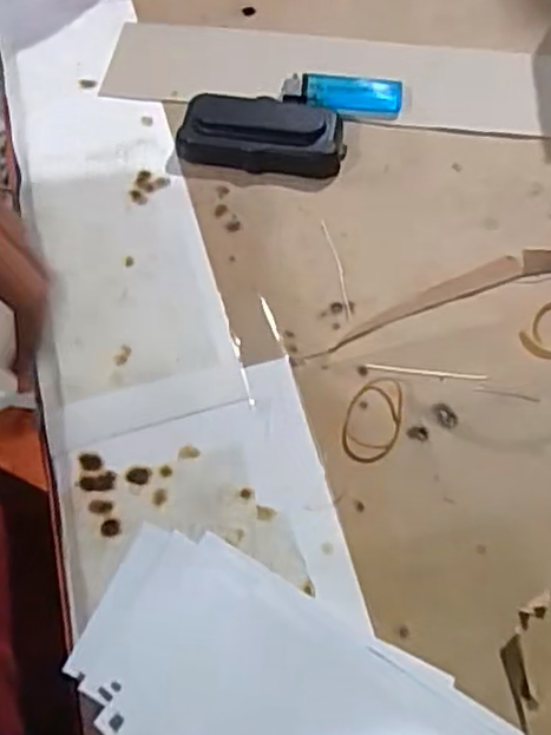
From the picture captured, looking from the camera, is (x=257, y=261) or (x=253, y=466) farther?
(x=257, y=261)

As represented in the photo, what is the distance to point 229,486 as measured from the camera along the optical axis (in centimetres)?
41.9

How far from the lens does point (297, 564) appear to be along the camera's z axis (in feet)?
1.309

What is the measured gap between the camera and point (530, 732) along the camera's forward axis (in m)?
0.365

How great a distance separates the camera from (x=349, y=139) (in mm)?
521

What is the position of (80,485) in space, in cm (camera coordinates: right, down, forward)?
(-10.5, 6.3, 42.3)

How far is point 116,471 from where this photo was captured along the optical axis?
0.424 meters

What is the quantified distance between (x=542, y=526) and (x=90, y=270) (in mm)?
292

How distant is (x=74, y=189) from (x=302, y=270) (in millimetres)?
163

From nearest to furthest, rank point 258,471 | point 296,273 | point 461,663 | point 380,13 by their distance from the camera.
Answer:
point 461,663 → point 258,471 → point 296,273 → point 380,13

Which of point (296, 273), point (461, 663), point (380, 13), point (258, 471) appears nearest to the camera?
point (461, 663)

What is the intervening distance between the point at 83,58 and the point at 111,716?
436 mm

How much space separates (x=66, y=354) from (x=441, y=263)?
0.753 ft

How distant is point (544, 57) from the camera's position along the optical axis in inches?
21.30

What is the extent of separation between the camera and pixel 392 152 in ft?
1.678

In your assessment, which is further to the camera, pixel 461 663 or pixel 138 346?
pixel 138 346

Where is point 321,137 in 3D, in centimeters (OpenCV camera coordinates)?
(2.9, -14.6, 48.7)

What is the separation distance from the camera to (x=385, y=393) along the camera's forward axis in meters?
0.441

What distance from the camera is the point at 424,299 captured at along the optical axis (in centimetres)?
46.1

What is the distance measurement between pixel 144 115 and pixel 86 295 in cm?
14.5

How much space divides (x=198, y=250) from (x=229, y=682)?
24.9 centimetres

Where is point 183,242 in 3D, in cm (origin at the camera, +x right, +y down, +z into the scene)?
(-5.7, -7.8, 48.0)

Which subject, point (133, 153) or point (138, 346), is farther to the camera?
point (133, 153)
